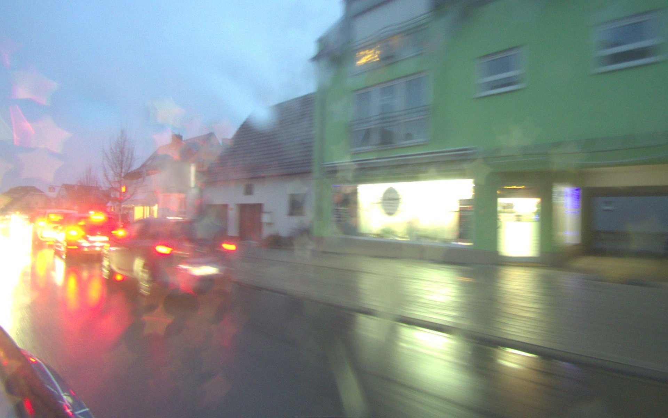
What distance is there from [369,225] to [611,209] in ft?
67.4

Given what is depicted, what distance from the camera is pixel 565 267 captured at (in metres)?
8.86

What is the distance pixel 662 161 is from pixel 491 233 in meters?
3.62

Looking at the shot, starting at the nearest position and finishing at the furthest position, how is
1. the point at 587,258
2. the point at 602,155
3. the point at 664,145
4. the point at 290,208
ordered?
the point at 664,145
the point at 602,155
the point at 587,258
the point at 290,208

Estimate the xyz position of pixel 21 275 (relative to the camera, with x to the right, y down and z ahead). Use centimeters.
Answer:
(-750, 161, 847)

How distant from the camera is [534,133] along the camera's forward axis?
8.55m

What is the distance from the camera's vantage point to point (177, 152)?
1883 inches

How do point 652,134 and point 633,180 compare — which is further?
point 633,180

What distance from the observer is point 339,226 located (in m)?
12.8

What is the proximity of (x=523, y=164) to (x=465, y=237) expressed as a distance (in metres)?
2.34

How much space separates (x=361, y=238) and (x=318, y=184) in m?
2.80

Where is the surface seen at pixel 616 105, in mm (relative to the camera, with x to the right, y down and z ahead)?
(6207, -2143, 7494)

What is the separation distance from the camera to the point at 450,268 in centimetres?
964

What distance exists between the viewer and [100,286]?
12.0m

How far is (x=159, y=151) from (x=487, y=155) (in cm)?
5932

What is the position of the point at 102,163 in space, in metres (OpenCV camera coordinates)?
(-13.87, -2.62, 21.26)

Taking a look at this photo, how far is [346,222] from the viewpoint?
1262 cm

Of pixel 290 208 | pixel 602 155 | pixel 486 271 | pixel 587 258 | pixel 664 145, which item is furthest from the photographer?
pixel 290 208

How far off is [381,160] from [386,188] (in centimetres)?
92

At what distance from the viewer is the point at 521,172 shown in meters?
9.11

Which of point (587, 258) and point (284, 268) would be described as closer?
point (587, 258)

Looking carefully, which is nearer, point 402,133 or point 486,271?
point 486,271

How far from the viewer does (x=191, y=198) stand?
22.0 meters
